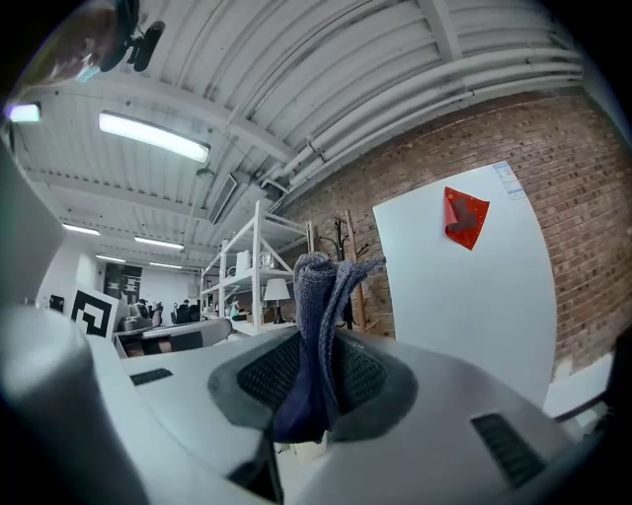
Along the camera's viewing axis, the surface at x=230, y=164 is 160.9 centimeters out.
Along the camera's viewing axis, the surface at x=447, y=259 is 33.9 centimeters out.
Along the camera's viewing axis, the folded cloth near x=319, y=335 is 8.1 centimeters out.
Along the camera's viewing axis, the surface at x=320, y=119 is 123.0 centimeters out.
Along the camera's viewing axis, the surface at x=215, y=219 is 221.1 centimeters out.
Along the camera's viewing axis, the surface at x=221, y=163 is 156.1 centimeters out.
